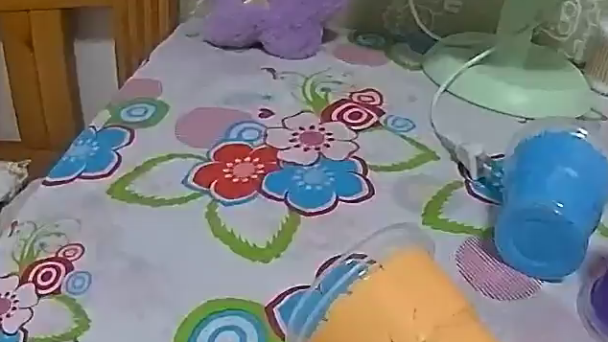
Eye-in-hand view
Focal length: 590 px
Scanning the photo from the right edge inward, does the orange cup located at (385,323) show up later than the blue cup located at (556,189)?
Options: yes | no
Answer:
yes
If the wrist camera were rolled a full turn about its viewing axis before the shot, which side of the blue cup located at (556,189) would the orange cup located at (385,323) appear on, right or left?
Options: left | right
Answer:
left
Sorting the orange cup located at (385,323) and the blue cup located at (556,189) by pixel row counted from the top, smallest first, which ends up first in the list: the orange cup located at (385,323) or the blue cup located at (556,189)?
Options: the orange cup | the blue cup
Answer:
the blue cup
